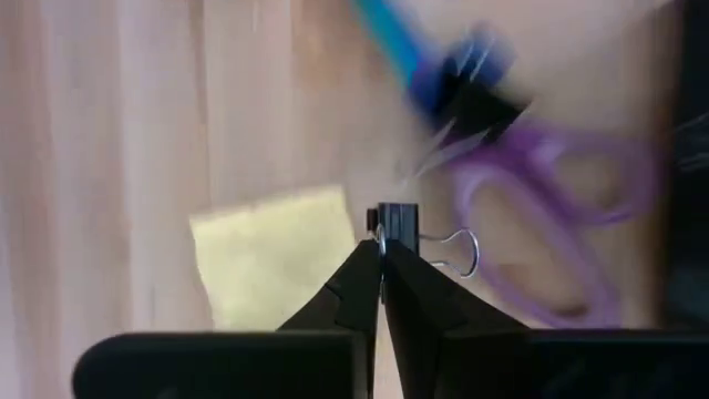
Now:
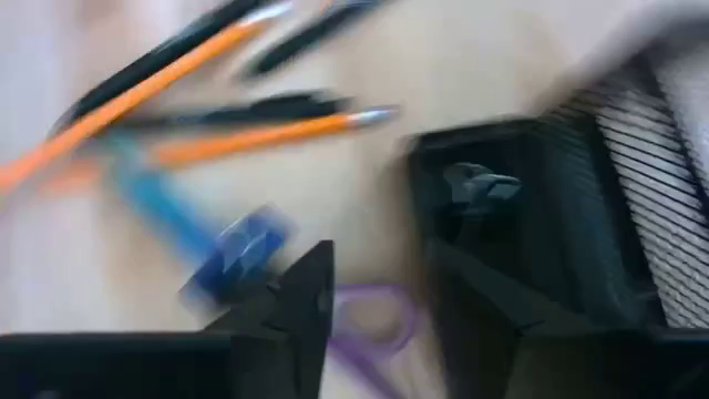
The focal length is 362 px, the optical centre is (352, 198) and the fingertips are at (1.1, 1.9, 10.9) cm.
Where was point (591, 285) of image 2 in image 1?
out of view
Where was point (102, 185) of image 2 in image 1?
out of view
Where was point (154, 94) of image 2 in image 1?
out of view
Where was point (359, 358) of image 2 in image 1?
[565, 215]
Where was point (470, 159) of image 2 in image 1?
out of view
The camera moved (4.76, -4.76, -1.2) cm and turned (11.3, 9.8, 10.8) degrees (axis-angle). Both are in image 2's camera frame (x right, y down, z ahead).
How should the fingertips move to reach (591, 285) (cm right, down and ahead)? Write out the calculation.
Same point in image 1: out of view, so can't triangulate
Depth by eye ~ 14.8 cm
Right of the camera = (x - centre x) * depth / focal length = (591 - 352) * 14.8 / 362 = 9.8 cm
Down from the camera = (y - centre y) * depth / focal length = (285 - 198) * 14.8 / 362 = 3.6 cm
From the fingertips = (right, down, depth) - fingertips = (9.8, 3.6, 14.8) - (1.1, 1.9, 10.9) = (8.7, 1.7, 3.9) cm
Between the fingers? no
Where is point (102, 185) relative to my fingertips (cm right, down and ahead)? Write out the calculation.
Same point in image 1: out of view, so can't triangulate
Depth by eye ~ 18.4 cm
Right of the camera ~ -12.9 cm
Down from the camera ~ -0.7 cm
From the fingertips = (right, down, depth) - fingertips = (-12.9, -0.7, 18.4) - (1.1, 1.9, 10.9) = (-14.0, -2.6, 7.5) cm
Between the fingers? no
